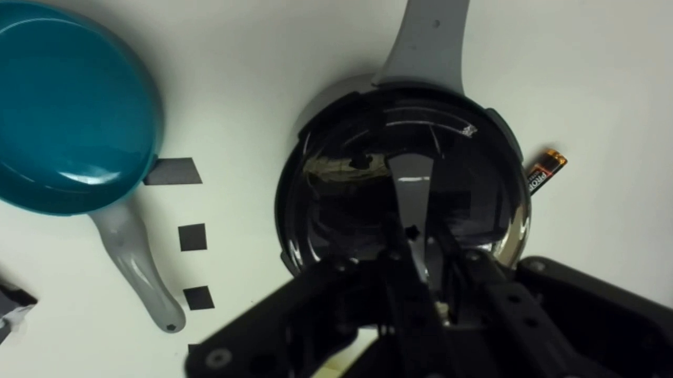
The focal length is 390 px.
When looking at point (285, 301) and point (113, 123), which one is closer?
point (285, 301)

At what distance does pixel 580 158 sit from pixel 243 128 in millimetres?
227

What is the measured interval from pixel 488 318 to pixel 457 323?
0.088 ft

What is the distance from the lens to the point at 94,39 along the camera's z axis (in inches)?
8.35

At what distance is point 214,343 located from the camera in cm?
8.9

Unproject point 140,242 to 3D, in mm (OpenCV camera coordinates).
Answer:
(-123, 32, 239)

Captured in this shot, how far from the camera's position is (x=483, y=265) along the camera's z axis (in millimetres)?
121

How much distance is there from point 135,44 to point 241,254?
14.6cm

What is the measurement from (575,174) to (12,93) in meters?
0.356

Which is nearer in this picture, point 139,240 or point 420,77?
point 420,77

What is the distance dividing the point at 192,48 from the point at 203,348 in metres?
0.185

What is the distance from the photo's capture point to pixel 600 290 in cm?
10.8

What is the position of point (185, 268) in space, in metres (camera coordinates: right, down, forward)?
(-0.108, 0.055, 0.272)

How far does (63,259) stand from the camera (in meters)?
0.263

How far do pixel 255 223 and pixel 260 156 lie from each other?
0.159 feet

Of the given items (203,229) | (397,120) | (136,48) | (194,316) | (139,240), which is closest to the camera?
(397,120)

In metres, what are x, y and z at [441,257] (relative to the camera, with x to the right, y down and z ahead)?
(0.037, 0.024, 0.140)

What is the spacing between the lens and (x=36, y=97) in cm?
22.1

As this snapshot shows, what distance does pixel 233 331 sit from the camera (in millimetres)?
93

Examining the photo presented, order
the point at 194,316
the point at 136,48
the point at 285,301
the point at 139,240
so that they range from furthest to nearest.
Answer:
the point at 194,316 → the point at 139,240 → the point at 136,48 → the point at 285,301

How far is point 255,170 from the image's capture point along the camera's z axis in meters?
0.250

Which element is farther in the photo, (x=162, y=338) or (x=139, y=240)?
(x=162, y=338)

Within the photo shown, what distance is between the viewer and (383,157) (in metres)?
0.164
